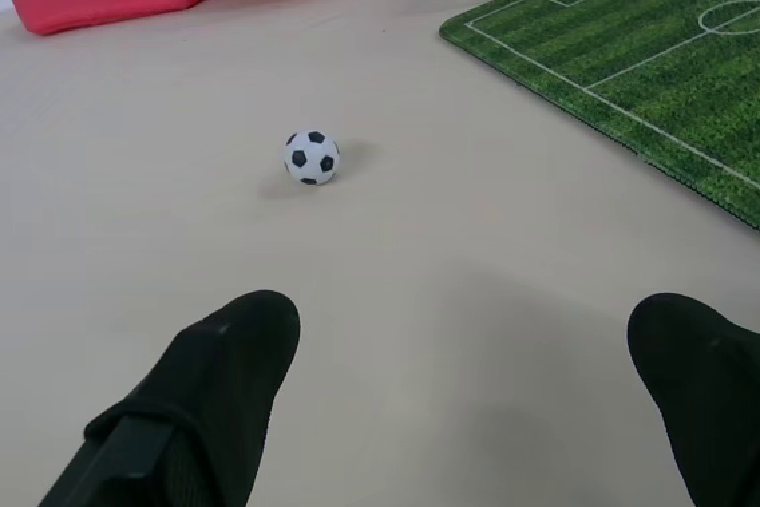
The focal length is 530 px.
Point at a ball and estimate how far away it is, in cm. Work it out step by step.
Location: (312, 158)
Edges: (282, 157), (340, 157)
Size in the image = 340 - 282 = 58 px
True size ≈ 2.5 cm
Depth = focal length * true size / size in the image = 530 * 2.5 / 58 = 22.8 cm
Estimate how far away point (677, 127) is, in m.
0.203
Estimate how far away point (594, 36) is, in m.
0.276
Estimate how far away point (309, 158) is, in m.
0.228
